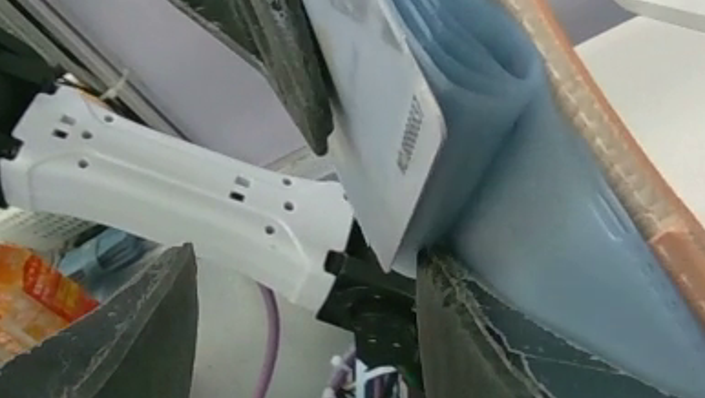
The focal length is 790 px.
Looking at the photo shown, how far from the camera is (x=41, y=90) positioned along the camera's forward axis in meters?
0.437

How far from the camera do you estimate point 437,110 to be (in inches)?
3.72

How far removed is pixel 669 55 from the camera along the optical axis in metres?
0.609

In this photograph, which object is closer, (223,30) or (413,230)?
(413,230)

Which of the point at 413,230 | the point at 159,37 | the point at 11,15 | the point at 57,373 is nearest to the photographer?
the point at 57,373

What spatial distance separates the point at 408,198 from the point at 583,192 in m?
0.032

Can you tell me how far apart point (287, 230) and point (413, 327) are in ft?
0.286

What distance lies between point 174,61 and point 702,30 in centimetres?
45.8

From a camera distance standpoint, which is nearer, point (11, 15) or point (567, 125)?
point (567, 125)

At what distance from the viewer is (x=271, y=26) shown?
143 millimetres

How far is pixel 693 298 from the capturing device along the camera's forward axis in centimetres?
8.6

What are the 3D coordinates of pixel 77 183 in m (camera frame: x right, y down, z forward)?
(-0.150, -0.009, 0.424)

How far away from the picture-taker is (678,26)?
622 millimetres

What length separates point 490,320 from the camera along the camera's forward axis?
0.105m

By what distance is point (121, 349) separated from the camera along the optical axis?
0.092 m

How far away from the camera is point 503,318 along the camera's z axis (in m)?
0.107

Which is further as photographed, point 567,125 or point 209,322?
point 209,322

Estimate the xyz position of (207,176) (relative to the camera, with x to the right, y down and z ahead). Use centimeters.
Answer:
(-8.2, -1.3, 44.2)

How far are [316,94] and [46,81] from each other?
13.98 inches

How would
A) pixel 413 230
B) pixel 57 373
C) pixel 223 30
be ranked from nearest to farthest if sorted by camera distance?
pixel 57 373, pixel 413 230, pixel 223 30

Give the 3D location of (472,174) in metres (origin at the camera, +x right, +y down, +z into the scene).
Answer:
(0.017, -0.004, 0.113)
